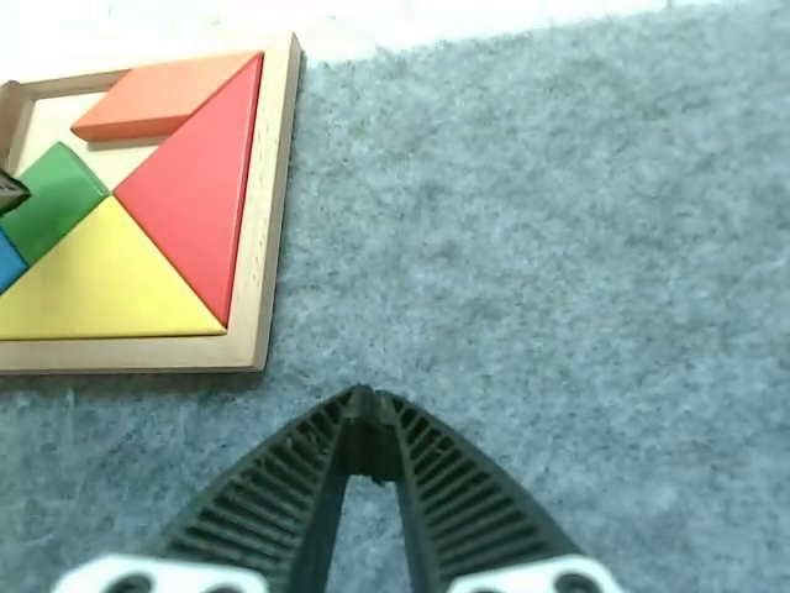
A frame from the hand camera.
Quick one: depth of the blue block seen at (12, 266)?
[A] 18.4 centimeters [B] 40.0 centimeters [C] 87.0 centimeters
A
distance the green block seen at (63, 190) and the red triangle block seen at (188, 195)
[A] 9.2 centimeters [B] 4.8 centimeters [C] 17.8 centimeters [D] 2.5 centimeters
B
